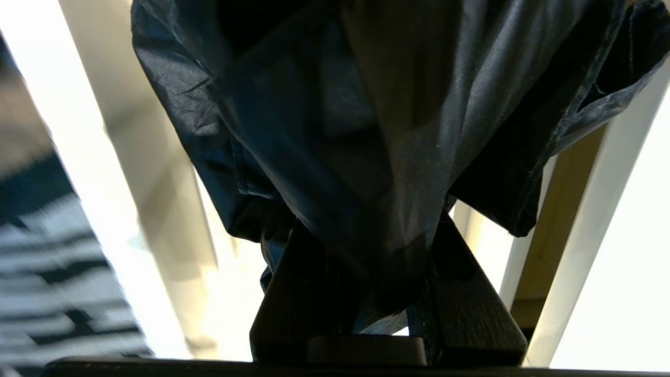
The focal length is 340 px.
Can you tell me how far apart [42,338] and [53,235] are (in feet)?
0.921

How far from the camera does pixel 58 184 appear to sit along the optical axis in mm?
548

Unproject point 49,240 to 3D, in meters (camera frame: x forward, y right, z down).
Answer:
(0.595, -0.508, 0.091)

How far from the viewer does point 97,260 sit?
2.044 ft

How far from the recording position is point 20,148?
0.516 metres

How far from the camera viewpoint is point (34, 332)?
692 mm

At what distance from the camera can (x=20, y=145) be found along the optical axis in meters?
0.514

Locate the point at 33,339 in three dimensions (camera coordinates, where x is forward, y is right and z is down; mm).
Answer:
(700, -629, 314)

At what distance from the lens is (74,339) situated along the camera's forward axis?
2.335ft

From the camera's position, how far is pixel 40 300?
2.145 ft

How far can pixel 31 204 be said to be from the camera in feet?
1.837

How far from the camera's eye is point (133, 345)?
28.92 inches

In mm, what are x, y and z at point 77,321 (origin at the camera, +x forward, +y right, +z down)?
(688, -531, 273)
